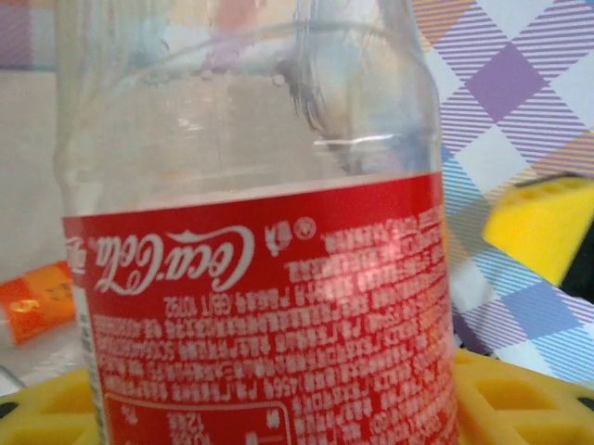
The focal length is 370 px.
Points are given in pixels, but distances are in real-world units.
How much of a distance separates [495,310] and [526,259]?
586mm

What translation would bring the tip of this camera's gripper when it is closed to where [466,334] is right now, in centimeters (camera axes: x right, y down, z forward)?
(35.2, 18.8, 63.8)

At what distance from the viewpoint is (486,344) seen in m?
0.712

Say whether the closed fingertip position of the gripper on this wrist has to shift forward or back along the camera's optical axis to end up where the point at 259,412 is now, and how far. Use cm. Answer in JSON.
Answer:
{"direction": "back", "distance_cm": 4.4}

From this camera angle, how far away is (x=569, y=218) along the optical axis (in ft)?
0.571

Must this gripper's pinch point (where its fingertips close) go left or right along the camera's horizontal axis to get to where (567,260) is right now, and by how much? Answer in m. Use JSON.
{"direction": "right", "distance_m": 0.141}

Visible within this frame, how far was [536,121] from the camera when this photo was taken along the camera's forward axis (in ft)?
1.849

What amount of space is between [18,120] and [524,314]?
2.743 feet

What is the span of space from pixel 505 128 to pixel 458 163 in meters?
0.094

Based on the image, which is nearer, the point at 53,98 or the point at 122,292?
the point at 122,292

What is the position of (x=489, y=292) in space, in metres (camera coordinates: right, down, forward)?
(0.373, 0.130, 0.683)

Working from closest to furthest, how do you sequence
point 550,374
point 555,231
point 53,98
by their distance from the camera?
1. point 555,231
2. point 53,98
3. point 550,374

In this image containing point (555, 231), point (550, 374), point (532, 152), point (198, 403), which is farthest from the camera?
point (550, 374)

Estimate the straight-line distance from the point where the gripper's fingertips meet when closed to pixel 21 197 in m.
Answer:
0.440

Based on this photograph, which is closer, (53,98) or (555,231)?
(555,231)

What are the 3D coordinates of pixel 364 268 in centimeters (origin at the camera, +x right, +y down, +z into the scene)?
(1.0, 0.6, 5.2)

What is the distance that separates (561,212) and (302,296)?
0.581ft

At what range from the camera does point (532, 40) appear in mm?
542

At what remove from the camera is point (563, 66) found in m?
0.524

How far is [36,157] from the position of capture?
1.429 ft

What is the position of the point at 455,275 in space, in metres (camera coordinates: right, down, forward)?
(0.325, 0.104, 0.722)

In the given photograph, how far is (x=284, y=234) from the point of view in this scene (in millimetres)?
50

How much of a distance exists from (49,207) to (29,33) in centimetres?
24.2

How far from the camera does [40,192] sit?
0.418 meters

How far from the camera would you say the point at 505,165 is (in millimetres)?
611

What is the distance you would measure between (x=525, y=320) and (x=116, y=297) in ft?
2.506
